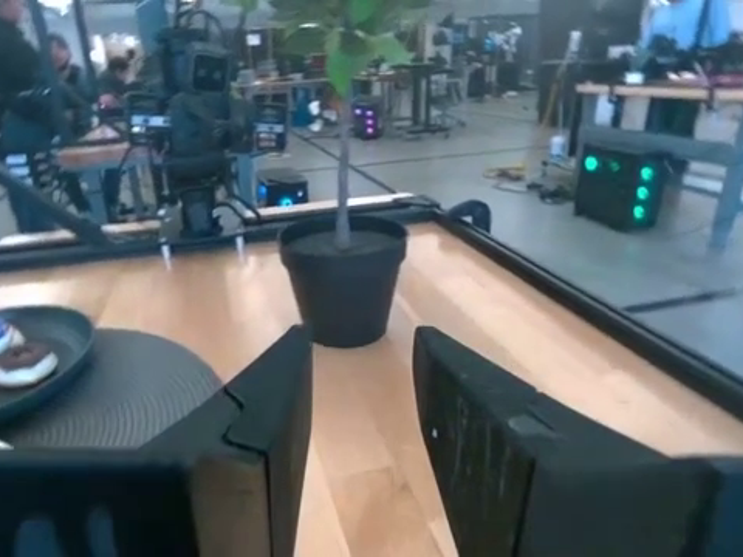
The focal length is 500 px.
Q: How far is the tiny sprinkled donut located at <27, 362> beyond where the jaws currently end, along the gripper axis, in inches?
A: 10.8 in
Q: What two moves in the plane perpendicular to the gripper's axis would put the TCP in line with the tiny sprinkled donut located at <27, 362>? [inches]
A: 9.9 in to the left, 6.3 in down
